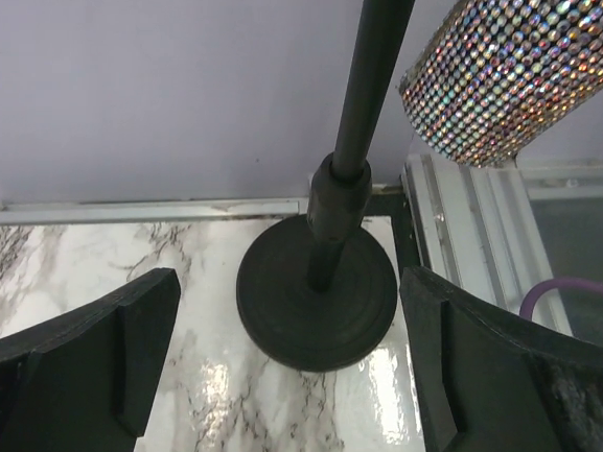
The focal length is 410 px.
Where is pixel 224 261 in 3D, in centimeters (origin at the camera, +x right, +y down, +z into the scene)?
(-5.5, 2.5, 29.5)

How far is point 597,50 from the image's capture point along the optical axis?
76 mm

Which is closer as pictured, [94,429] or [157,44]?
[94,429]

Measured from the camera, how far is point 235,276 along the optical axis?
290 mm

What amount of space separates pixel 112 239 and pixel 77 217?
0.04 meters

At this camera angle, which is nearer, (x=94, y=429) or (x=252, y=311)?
(x=94, y=429)

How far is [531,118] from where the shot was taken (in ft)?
0.31

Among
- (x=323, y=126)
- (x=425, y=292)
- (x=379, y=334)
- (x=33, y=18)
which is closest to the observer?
(x=425, y=292)

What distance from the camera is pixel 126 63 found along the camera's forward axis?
0.23 metres

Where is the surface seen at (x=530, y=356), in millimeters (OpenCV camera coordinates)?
(39, 22, 69)

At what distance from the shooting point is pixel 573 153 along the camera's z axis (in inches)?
13.25

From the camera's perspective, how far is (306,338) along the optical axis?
0.26 meters

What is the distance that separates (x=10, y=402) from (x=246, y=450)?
0.680 feet

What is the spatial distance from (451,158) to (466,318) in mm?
44

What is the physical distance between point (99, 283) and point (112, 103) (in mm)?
122

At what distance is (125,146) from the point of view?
292 millimetres

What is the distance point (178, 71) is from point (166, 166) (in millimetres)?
94

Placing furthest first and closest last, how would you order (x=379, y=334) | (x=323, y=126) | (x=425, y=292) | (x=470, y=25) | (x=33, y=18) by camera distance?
(x=323, y=126)
(x=379, y=334)
(x=33, y=18)
(x=425, y=292)
(x=470, y=25)

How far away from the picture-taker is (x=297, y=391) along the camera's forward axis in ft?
0.85

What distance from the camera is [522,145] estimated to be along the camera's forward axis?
0.10 m

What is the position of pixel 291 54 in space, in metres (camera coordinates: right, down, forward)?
(-0.006, -0.099, 0.236)

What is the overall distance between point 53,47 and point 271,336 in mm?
206
